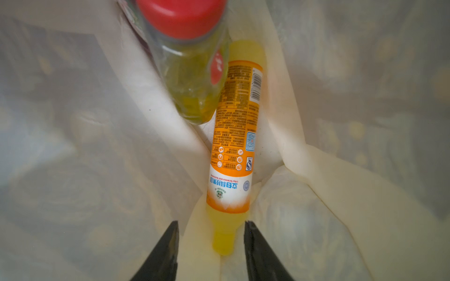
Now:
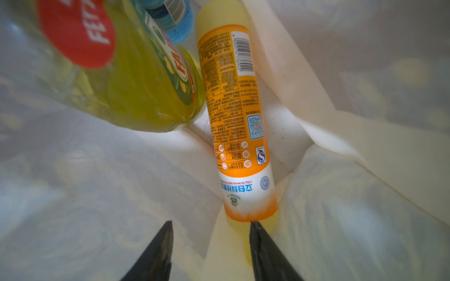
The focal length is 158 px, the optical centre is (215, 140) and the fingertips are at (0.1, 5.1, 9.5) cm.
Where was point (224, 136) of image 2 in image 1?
[226, 141]
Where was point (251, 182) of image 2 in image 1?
[237, 182]
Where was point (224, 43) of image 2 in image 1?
[246, 74]
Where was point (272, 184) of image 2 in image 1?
[250, 188]
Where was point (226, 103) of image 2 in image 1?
[235, 117]
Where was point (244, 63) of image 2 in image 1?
[255, 93]
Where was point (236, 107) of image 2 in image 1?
[241, 122]
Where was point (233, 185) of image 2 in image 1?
[222, 180]
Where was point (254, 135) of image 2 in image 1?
[249, 147]
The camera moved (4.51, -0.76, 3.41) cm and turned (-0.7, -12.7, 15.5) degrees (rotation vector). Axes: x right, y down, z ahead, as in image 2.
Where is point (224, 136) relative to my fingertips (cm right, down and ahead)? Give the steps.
In image 1: (226, 141)
Lens distortion: small
With the camera's turn undone = (226, 141) rotated by (0.7, 12.7, -15.5) degrees = (262, 131)
Disparity in x = 262 - 224 = 38 px
Pixels from centre = 262 - 215 = 47 px
Depth = (focal length * move right - pixels from centre * move ahead) / disparity = (158 * 4.51 - 47 * 3.41) / 38 = (712.58 - 160.27) / 38 = 552.31 / 38 = 14.5 cm
Right of the camera = (x - centre x) * depth / focal length = (224 - 215) * 14.5 / 158 = 0.8 cm
Down from the camera = (y - centre y) * depth / focal length = (136 - 140) * 14.5 / 158 = -0.4 cm
Offset = (right, down, depth) - fingertips = (0.8, -0.4, 14.5) - (0.1, 5.1, 9.5) = (0.7, -5.5, 5.0) cm
Between the fingers? no
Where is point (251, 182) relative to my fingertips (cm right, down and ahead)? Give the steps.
In image 1: (237, 182)
Lens distortion: small
With the camera's turn undone = (237, 182) rotated by (0.7, 12.7, -15.5) degrees = (285, 170)
Disparity in x = 285 - 251 = 34 px
Pixels from centre = 285 - 215 = 70 px
Depth = (focal length * move right - pixels from centre * move ahead) / disparity = (158 * 4.51 - 70 * 3.41) / 34 = (712.58 - 238.7) / 34 = 473.88 / 34 = 13.9 cm
Right of the camera ~ 3.2 cm
Down from the camera ~ 3.4 cm
Offset = (right, down, depth) - fingertips = (3.2, 3.4, 13.9) - (0.1, 5.1, 9.5) = (3.1, -1.7, 4.4) cm
Between the fingers? no
